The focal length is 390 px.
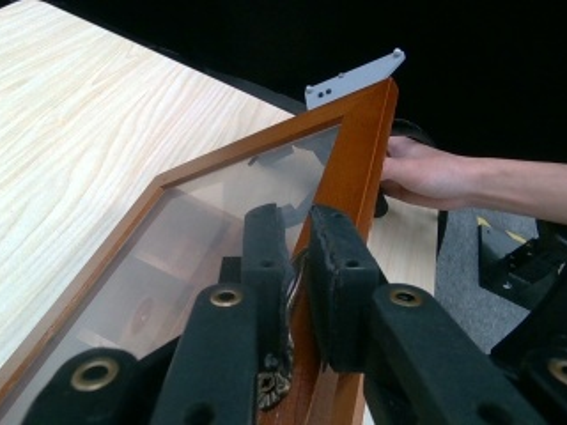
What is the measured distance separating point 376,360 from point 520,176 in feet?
1.156

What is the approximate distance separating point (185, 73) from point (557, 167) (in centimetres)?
42.0

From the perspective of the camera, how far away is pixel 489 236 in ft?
5.450

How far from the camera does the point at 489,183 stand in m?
0.365

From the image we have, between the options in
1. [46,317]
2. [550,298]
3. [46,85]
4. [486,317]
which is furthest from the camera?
[486,317]

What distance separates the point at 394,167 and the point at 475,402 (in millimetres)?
315

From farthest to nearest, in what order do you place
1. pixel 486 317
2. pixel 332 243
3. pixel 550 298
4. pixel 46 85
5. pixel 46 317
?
pixel 486 317 > pixel 550 298 > pixel 46 85 > pixel 46 317 > pixel 332 243

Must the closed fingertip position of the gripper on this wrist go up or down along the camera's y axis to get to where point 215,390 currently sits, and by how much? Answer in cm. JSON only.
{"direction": "down", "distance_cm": 1.7}

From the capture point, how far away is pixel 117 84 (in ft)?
1.434

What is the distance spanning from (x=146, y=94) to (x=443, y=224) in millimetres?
390

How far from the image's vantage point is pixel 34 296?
0.889 ft

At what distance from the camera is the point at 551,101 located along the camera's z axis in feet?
1.769

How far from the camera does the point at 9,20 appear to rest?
444 mm

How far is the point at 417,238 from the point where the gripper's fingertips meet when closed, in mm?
365

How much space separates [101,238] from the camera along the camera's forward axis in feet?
1.040

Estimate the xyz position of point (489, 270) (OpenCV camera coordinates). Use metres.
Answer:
(0.792, 0.222, 1.533)

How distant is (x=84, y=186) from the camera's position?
0.341 meters

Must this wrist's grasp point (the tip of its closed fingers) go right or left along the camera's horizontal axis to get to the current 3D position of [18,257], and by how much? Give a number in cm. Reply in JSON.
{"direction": "left", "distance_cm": 20.7}

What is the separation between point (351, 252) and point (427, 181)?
290 millimetres

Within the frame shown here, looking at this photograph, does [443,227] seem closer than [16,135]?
No

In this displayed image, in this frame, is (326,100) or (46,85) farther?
(46,85)

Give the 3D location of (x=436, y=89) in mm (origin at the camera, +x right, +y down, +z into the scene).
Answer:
(228, -185, 591)

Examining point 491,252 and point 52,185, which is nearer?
point 52,185

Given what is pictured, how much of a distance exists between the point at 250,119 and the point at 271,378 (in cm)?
42.2

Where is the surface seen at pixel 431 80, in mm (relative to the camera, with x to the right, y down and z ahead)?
(219, -197, 588)

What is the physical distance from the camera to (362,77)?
0.324 m

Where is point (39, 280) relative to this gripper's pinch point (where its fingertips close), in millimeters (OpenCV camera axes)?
(-187, 44, 165)
